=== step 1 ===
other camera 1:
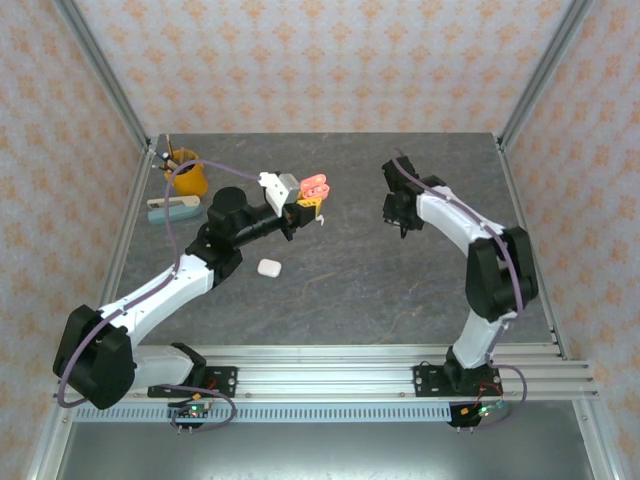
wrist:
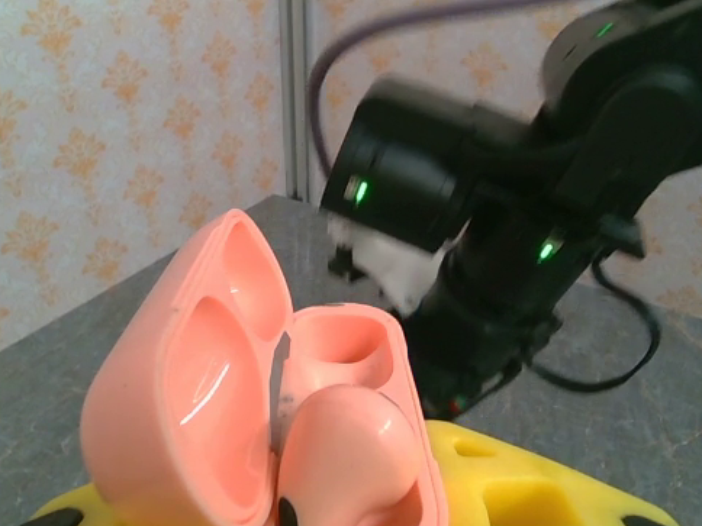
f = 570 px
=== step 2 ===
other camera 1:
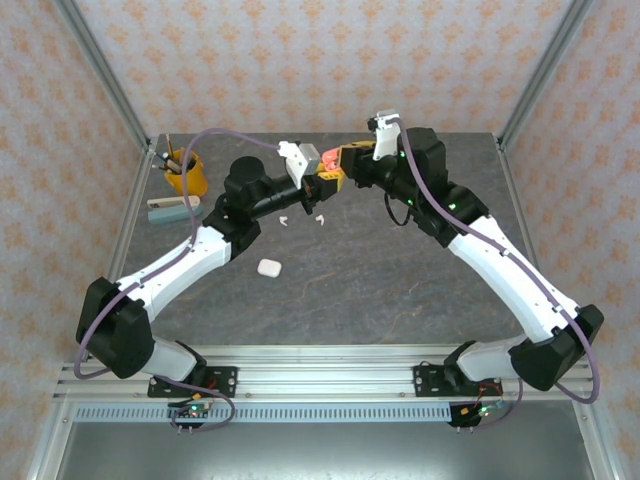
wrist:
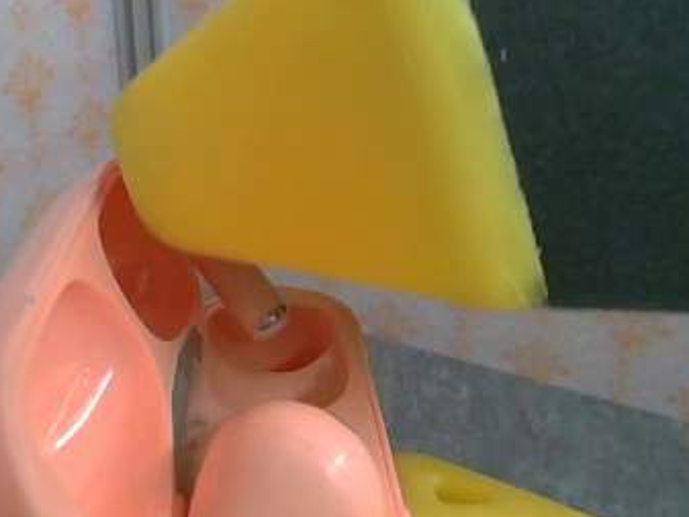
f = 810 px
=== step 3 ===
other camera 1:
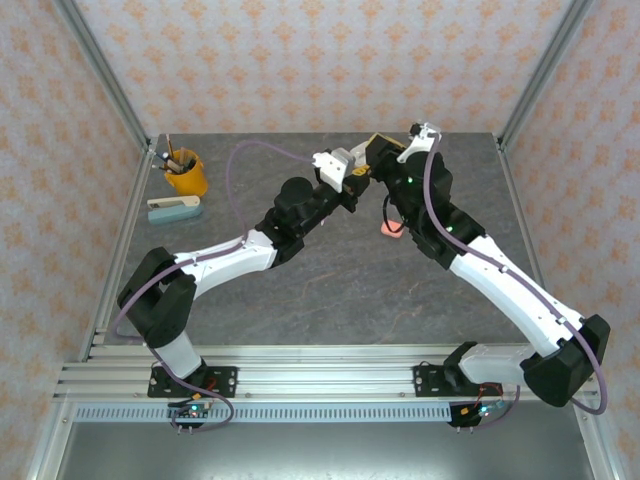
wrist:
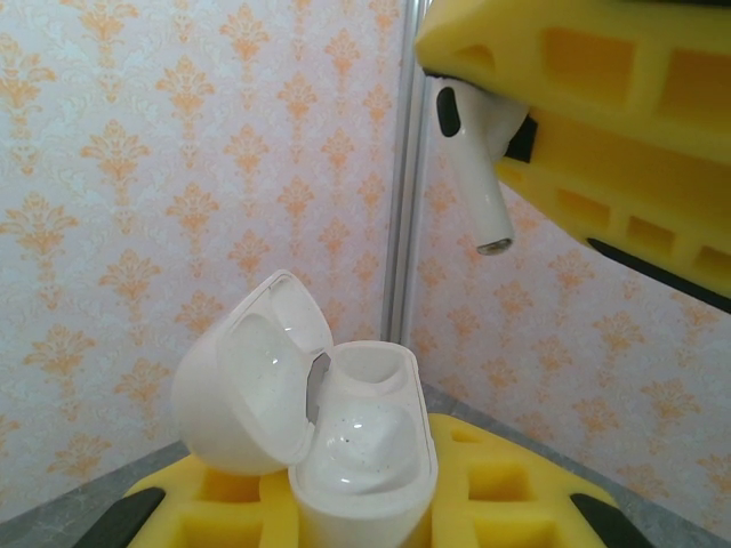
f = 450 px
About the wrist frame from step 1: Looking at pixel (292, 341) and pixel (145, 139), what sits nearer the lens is pixel (292, 341).
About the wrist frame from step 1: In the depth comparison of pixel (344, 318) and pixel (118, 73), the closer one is pixel (344, 318).
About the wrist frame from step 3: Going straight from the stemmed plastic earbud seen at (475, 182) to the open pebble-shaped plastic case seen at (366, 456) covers 4.4 cm.
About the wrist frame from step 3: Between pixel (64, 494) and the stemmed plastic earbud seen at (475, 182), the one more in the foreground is the stemmed plastic earbud seen at (475, 182).
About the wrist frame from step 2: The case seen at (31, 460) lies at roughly 4.8 cm from the camera.
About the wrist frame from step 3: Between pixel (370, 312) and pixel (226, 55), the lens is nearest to pixel (226, 55).
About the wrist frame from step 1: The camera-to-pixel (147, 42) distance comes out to 59.6 cm.
